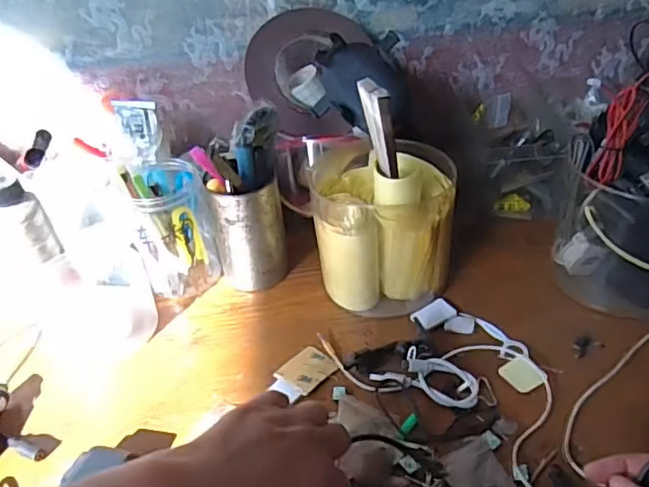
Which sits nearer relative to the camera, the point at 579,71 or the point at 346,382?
the point at 346,382

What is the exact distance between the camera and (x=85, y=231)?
1.905 ft

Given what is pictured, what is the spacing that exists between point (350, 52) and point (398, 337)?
265 millimetres

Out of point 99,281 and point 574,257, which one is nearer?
point 574,257

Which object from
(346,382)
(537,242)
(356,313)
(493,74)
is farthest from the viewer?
(493,74)

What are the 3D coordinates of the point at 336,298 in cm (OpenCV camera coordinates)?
(1.2, 5.1, 55.2)

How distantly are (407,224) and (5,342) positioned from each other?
15.06 inches

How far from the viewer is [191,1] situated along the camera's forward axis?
1.988 feet

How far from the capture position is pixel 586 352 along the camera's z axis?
483 mm

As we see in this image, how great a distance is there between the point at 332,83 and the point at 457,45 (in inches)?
7.87

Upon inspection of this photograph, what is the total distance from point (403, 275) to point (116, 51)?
0.381 m

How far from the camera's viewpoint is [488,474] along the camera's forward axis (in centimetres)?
40.4

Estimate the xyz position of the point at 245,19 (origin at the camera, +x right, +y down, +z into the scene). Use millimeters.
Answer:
(-83, -237, 620)

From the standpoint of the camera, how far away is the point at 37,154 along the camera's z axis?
0.604m

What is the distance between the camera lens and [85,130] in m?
0.650

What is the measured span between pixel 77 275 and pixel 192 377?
0.588 feet

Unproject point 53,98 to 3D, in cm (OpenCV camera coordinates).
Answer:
(-28.8, -15.5, 64.2)

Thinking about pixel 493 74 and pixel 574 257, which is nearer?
pixel 574 257

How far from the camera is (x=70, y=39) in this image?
0.615m

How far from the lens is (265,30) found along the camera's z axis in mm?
599

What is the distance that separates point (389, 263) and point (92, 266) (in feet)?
0.952

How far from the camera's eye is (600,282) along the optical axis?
0.528 meters

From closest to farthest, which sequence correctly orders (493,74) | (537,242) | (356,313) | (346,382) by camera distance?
(346,382) < (356,313) < (537,242) < (493,74)
